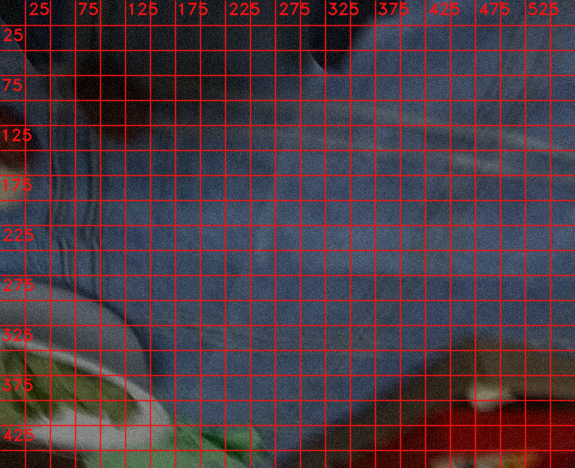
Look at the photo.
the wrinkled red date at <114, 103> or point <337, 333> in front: The wrinkled red date at <114, 103>
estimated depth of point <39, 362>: 20.7 cm
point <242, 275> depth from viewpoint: 21.9 cm
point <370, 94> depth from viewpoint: 15.1 cm
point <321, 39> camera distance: 10.5 cm
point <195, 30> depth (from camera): 12.9 cm
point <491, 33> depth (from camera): 13.6 cm
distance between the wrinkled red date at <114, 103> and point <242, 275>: 10.9 cm
